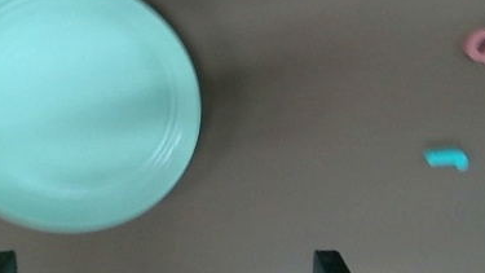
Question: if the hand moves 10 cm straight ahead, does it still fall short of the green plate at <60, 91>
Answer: Yes

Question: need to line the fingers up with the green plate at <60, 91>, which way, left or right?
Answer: Going by the photo, left.

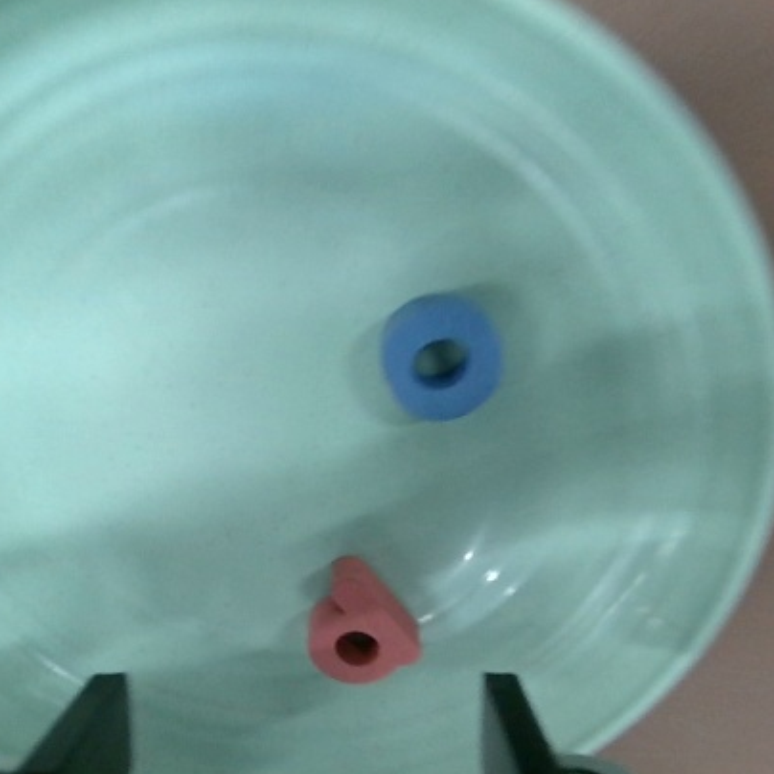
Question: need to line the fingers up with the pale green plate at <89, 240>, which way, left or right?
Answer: Going by the photo, left.

